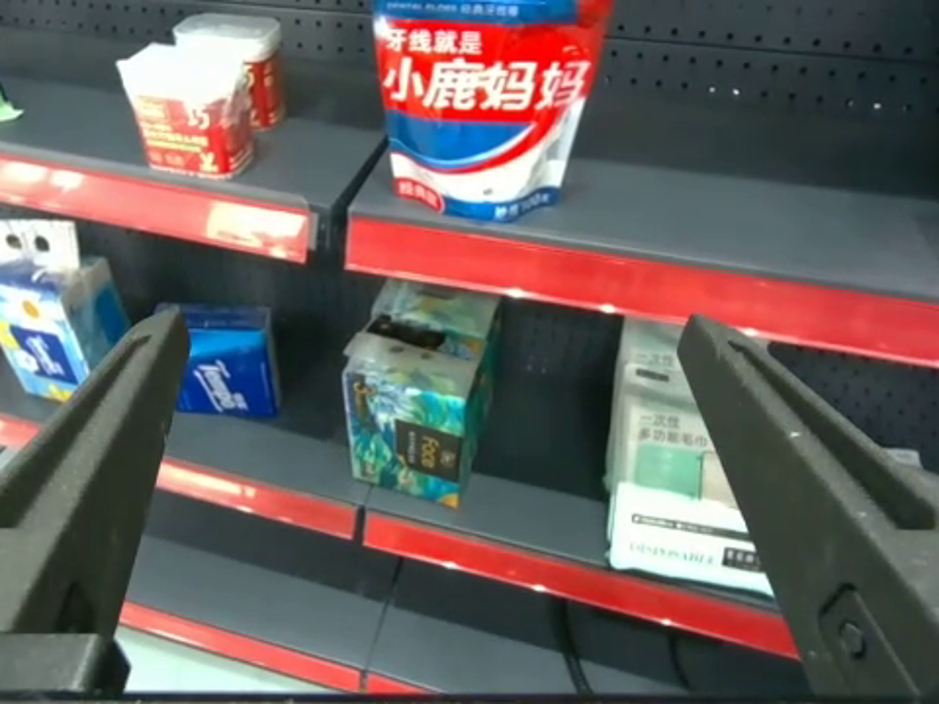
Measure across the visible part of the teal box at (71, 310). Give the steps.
True size ≈ 14.8 cm
Opposite edges: (2, 345), (114, 289)
Size in the image = √((114 - 2)² + (345 - 289)²) = 125 px
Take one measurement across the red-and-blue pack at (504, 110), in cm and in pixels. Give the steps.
True size ≈ 13.2 cm
Opposite edges: (386, 110), (581, 110)
Size in the image = 581 - 386 = 195 px
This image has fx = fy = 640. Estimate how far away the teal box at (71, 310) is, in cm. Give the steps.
Depth = focal length · true size / size in the image = 640 · 14.8 / 125 = 75.8 cm
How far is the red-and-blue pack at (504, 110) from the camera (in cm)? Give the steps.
Depth = focal length · true size / size in the image = 640 · 13.2 / 195 = 43.3 cm
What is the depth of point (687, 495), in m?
0.672
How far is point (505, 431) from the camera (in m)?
0.813
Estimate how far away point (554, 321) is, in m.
0.837
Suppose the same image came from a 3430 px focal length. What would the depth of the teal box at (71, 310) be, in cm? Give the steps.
Depth = focal length · true size / size in the image = 3430 · 14.8 / 125 = 406.1 cm
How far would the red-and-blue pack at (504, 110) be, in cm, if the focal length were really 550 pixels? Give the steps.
Depth = focal length · true size / size in the image = 550 · 13.2 / 195 = 37.2 cm
